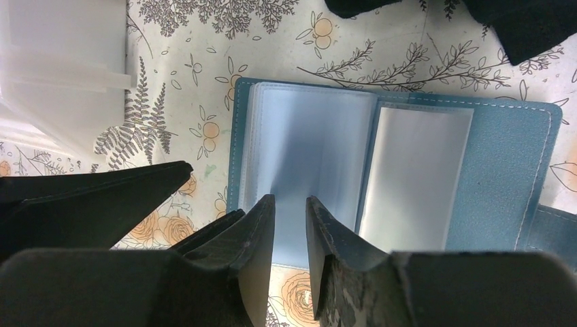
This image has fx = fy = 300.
The photo places the surface at (429, 48) at a depth of 14.5 centimeters.
The surface at (403, 220) sits 14.7 centimeters from the camera.
Of the surface at (453, 129) and the surface at (162, 78), the one sitting further away is the surface at (162, 78).
Of the two, the surface at (323, 152) and the surface at (163, 110), the farther is the surface at (163, 110).
The surface at (95, 137) is at a depth of 19.8 centimeters.
